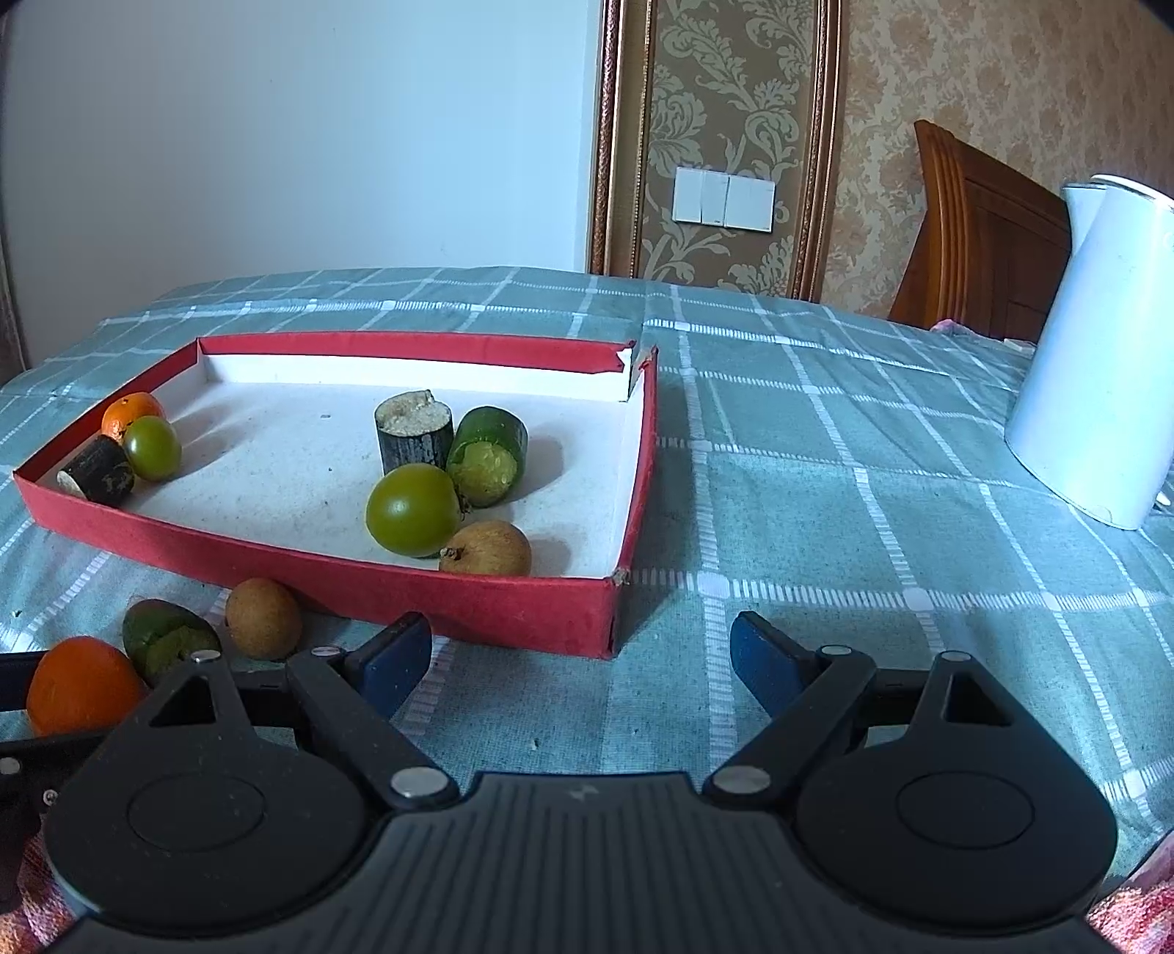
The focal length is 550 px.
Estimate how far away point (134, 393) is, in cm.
23.7
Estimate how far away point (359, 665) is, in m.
0.10
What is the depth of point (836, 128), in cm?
71.9
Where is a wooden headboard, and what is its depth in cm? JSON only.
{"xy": [988, 260], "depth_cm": 80.7}
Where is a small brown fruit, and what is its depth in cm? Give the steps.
Position in the image: (486, 548)
Endpoints: (447, 545), (531, 549)
Size in pixels = sqrt((531 - 447)^2 + (549 - 545)^2) = 84 px
True size: about 2.7 cm
Depth = focal length * true size / size in pixels = 550 * 2.7 / 84 = 17.7 cm
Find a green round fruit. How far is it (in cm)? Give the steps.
Position in the image: (413, 508)
Endpoints: (393, 551), (435, 467)
Size in pixels = sqrt((435 - 393)^2 + (551 - 467)^2) = 94 px
True size: about 3.4 cm
Depth = focal length * true size / size in pixels = 550 * 3.4 / 94 = 19.9 cm
